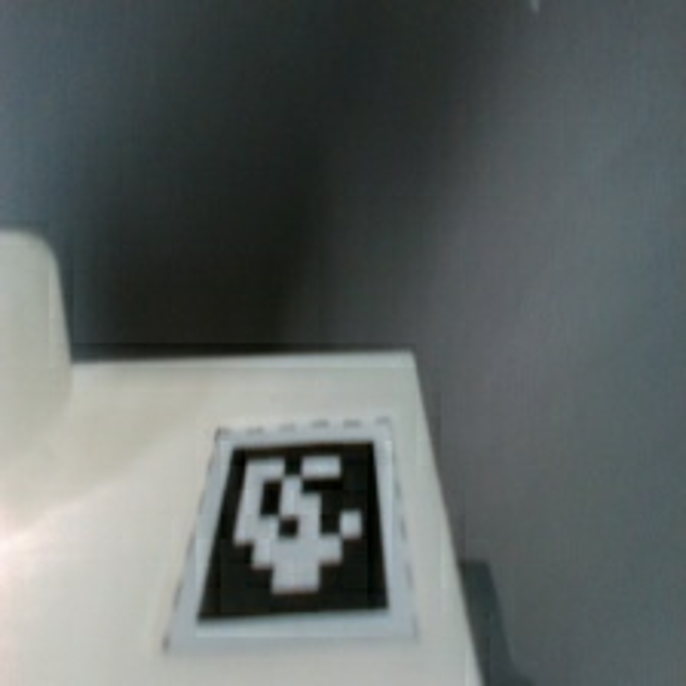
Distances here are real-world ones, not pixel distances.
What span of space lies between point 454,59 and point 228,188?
0.056 m

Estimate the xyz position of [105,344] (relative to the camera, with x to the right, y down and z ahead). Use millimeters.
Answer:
(-60, 1, 119)

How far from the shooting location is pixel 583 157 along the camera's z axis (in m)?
0.121

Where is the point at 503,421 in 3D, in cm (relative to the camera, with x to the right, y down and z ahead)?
(4.3, 1.3, 13.5)

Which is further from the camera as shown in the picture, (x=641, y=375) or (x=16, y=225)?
(x=641, y=375)

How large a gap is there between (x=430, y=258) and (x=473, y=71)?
27 mm

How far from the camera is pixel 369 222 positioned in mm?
119

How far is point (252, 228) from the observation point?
4.59 inches

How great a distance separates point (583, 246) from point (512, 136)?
0.087 ft

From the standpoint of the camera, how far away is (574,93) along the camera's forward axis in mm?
118

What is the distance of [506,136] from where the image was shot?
0.118m

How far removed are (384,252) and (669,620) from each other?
4.61 inches

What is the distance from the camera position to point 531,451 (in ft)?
0.452

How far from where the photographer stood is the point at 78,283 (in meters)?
0.116

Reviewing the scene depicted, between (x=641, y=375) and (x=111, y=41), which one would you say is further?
(x=641, y=375)

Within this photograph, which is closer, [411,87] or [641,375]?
[411,87]

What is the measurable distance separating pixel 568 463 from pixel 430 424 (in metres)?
0.042

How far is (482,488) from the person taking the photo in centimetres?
13.9

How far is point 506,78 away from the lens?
116mm

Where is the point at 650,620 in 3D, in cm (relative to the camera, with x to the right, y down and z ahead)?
(9.6, 5.1, 15.4)

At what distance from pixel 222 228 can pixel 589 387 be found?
0.102 meters
